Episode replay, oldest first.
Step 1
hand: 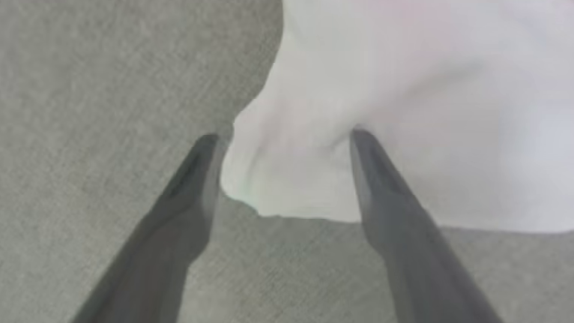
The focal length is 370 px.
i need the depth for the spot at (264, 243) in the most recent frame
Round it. About 14 cm.
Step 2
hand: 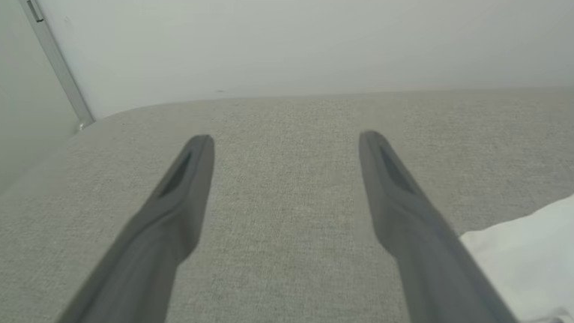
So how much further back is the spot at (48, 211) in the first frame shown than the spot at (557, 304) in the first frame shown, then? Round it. About 4 cm.
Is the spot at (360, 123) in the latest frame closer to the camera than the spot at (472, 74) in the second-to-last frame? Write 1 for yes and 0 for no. 0
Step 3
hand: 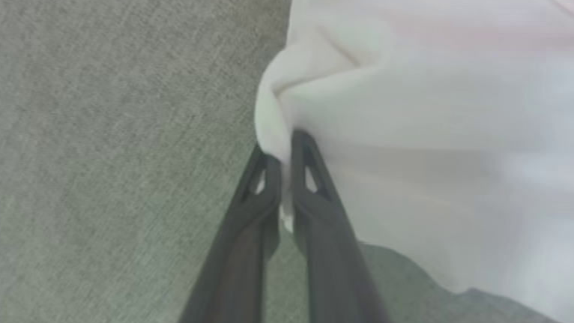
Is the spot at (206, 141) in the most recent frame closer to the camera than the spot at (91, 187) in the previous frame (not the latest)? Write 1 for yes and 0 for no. 1
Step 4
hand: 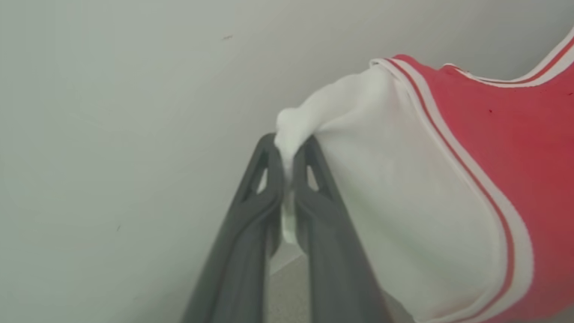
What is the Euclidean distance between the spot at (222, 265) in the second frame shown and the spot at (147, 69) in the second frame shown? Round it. About 51 cm.
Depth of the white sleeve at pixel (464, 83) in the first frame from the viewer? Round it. About 10 cm.
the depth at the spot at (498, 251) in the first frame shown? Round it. About 12 cm.
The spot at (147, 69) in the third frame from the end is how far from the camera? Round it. About 64 cm.
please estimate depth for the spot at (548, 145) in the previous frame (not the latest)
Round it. About 9 cm.
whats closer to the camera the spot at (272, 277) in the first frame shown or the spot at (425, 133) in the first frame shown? The spot at (425, 133) in the first frame shown.
